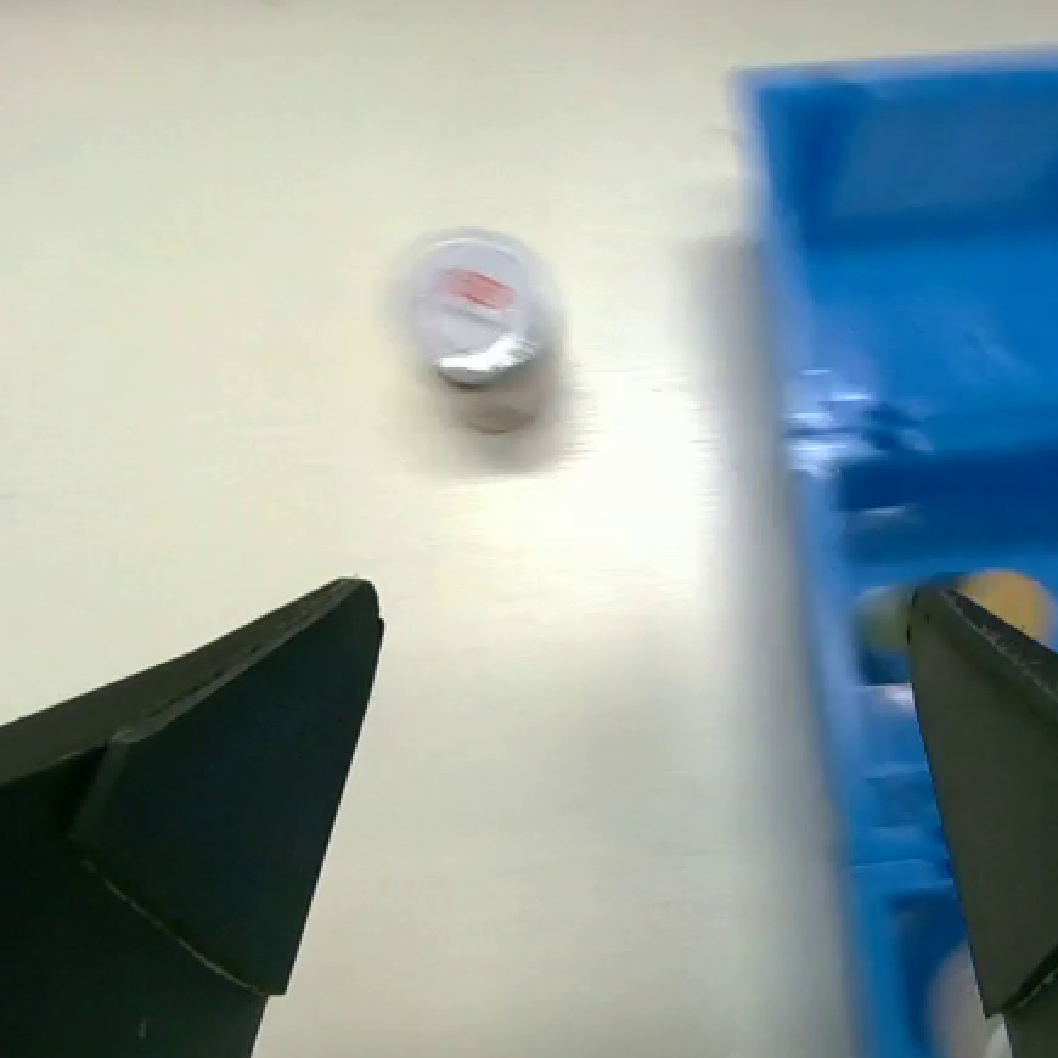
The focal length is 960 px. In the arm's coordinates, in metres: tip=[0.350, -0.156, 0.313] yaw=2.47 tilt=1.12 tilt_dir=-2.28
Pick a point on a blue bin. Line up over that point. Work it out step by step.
Blue bin: at (1017, 446)
Spot straight below the gripper: (619, 687)
Offset right in the image: about 0.147 m
Offset up in the image: about 0.085 m
Image right, in the arm's axes = (cos(yaw), sin(yaw)) = (cos(2.47), sin(2.47)) = (-0.783, 0.622)
Image up, in the arm's axes = (-sin(yaw), cos(yaw)) = (-0.622, -0.783)
Move = offset right * image right + offset up * image up = 0.147 * (-0.783, 0.622) + 0.085 * (-0.622, -0.783) = (-0.168, 0.025) m
Goal = tip + move = (0.350, -0.156) + (-0.168, 0.025) = (0.182, -0.131) m
Distance to move = sqrt((-0.168)^2 + 0.025^2) = 0.170 m
Lined up before the move (within 0.02 m)? 0.170 >= 0.02, so no
